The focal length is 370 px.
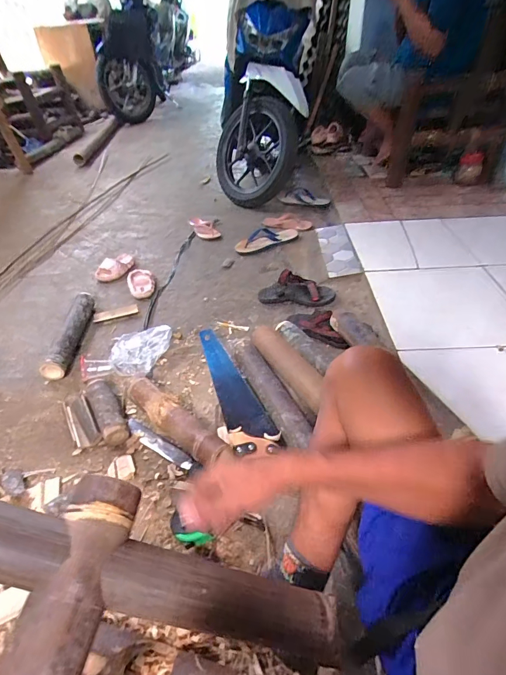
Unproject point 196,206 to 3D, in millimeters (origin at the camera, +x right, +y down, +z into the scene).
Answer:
(-282, -656, 1863)

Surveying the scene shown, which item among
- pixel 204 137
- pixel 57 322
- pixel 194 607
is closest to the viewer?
pixel 194 607

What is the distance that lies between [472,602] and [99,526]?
348mm

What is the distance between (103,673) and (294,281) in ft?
3.46

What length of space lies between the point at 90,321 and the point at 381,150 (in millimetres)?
1775

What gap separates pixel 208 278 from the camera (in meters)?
1.37

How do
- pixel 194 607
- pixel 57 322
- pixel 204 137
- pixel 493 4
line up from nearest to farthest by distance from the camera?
pixel 194 607, pixel 57 322, pixel 493 4, pixel 204 137

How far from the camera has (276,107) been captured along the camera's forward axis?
1.78m

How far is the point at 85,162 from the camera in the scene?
222.7 cm

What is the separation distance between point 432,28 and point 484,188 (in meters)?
0.71

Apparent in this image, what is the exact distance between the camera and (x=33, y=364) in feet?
3.56

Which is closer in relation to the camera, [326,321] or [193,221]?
[326,321]

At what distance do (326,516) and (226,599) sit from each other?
0.21 m

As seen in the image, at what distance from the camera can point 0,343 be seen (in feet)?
3.80

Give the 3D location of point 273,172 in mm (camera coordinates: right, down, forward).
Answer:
(99, -812, 1840)

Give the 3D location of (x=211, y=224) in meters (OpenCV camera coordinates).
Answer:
(-0.188, -0.507, 1.677)

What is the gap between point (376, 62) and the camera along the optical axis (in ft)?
4.29

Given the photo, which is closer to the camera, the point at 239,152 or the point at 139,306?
the point at 139,306

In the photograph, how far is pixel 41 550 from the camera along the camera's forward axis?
363 millimetres

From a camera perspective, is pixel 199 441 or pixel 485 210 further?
pixel 485 210

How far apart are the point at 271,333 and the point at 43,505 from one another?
648 mm

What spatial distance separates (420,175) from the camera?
1716 millimetres

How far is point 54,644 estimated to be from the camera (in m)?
0.33
